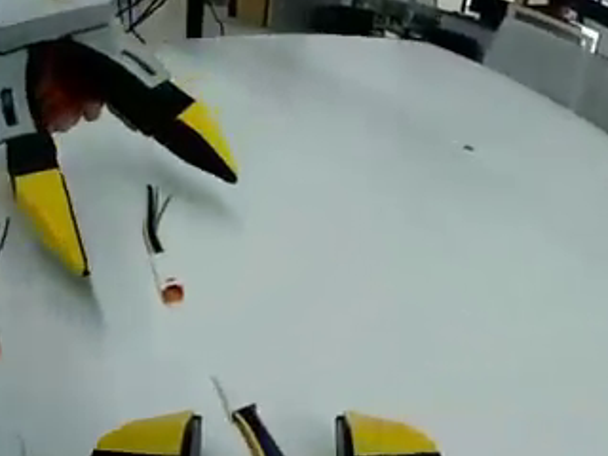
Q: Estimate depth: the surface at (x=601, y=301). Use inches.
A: 9.1
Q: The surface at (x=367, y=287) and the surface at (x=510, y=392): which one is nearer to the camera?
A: surface at (x=510, y=392)
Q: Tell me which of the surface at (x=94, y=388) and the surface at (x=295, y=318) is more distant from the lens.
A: surface at (x=295, y=318)
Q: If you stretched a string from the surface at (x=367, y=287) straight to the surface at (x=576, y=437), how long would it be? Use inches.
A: 5.5
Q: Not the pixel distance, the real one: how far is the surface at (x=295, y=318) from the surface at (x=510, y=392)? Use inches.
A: 4.4
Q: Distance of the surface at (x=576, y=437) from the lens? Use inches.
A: 5.7
